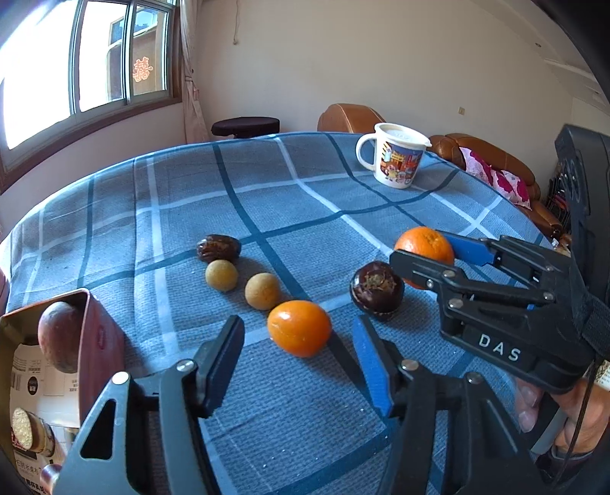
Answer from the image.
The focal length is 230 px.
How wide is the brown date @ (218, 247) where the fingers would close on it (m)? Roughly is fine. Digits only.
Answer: 0.02
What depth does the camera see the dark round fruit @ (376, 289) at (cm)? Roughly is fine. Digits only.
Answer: 16
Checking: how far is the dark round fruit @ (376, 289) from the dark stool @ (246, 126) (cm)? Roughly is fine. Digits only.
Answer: 190
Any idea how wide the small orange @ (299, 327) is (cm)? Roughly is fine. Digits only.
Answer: 4
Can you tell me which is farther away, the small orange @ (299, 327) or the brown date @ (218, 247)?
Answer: brown date
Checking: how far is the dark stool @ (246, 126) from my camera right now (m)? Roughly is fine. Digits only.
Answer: 1.63
